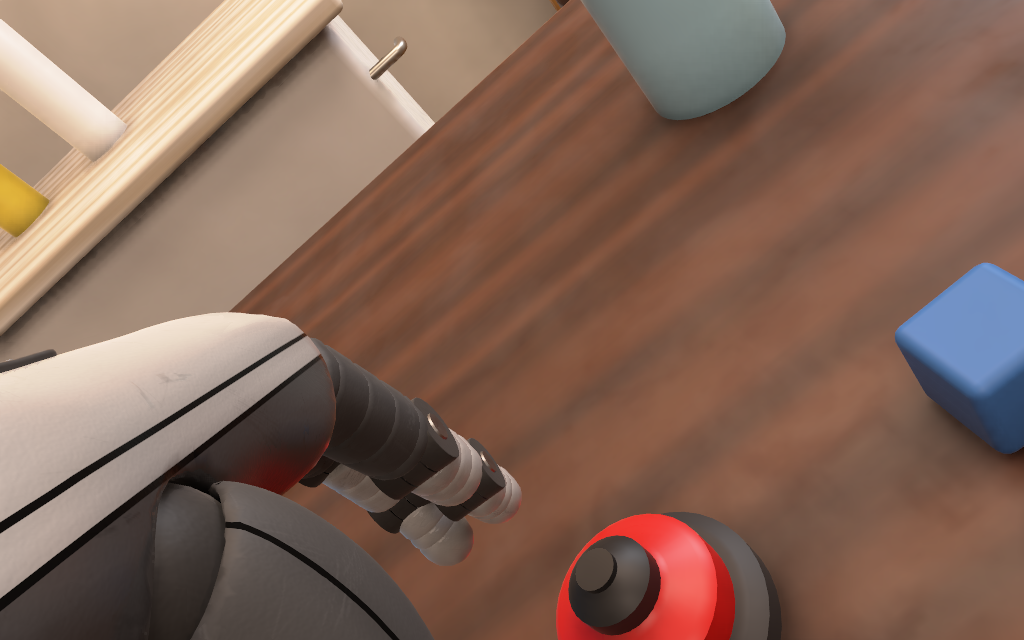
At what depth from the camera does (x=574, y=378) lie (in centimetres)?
35.5

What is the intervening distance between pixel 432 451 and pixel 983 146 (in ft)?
0.796

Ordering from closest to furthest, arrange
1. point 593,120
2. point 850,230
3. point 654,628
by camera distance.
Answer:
1. point 654,628
2. point 850,230
3. point 593,120

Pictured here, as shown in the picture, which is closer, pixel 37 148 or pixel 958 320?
pixel 958 320

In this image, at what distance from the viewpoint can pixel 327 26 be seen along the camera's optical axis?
108.5cm

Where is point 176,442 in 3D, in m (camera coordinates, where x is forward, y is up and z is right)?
(0.086, -0.013, -0.035)

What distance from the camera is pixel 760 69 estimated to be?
40.2cm

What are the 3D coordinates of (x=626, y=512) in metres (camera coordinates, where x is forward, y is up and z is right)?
(0.294, -0.069, 0.041)

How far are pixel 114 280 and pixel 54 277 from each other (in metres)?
0.089

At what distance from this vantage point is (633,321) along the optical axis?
1.160 feet

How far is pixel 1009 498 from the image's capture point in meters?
0.219

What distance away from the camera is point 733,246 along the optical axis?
1.128 feet

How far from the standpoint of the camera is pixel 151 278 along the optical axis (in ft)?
3.826

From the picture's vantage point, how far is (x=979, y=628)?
205mm

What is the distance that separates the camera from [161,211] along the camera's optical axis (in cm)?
112.4

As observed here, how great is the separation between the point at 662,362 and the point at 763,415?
55mm

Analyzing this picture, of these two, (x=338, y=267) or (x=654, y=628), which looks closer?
(x=654, y=628)

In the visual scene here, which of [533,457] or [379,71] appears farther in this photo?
[379,71]

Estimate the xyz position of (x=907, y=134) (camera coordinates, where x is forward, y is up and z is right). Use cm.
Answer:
(32.2, 7.3, 15.5)

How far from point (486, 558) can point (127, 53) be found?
1.930m

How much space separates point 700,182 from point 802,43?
0.091 metres

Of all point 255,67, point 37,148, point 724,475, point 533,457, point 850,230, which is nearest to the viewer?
point 724,475

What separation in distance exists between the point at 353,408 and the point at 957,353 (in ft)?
0.529
